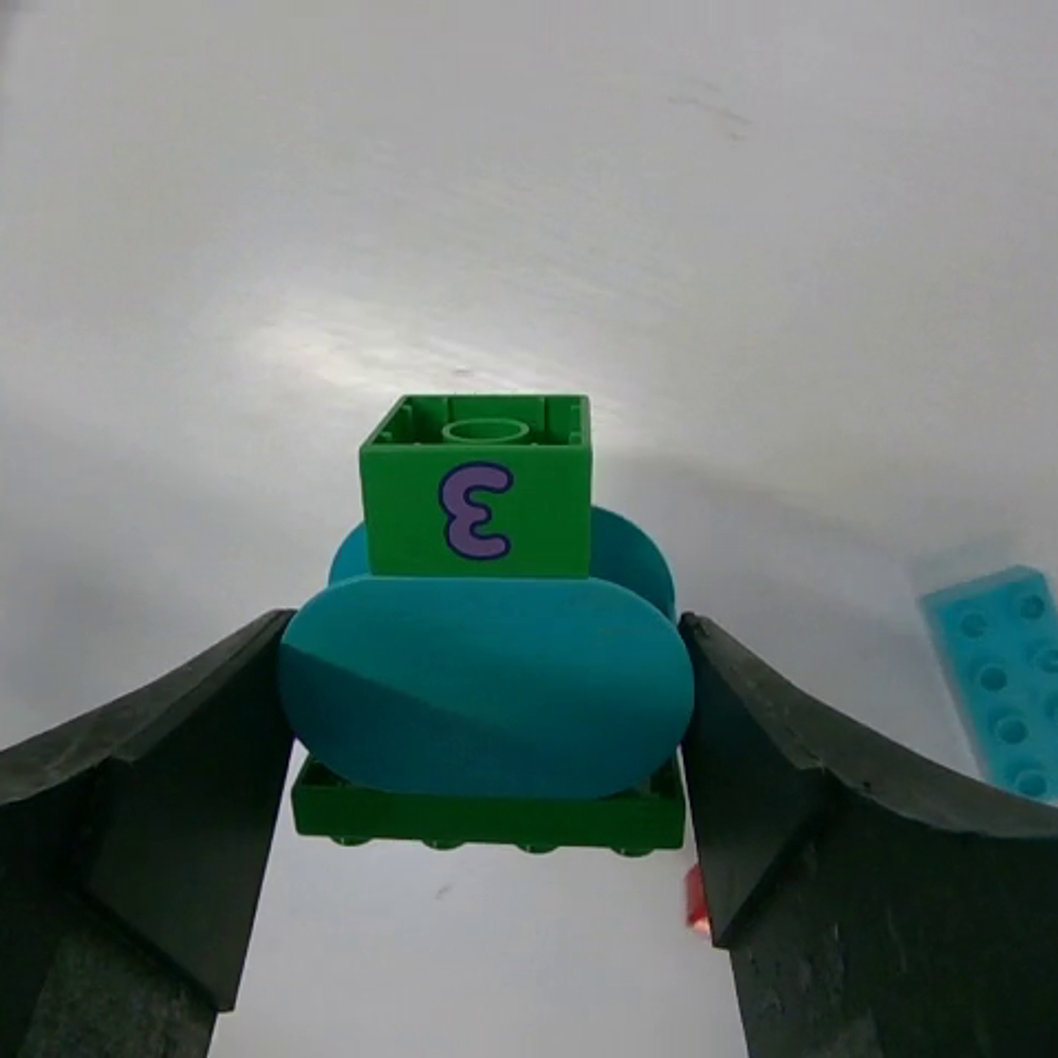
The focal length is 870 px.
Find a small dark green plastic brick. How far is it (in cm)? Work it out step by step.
Pixel: (508, 441)
Edge pixels: (362, 486), (589, 486)
Apparent span = 589 − 362 = 227 px
True span ≈ 3.1 cm
Distance = focal length × true span ÷ apparent span = 870 × 3.1 ÷ 227 = 11.9 cm
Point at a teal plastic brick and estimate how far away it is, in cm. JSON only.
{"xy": [997, 627], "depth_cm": 24.2}
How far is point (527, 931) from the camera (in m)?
0.292
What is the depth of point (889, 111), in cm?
25.6
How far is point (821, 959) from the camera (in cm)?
7.5
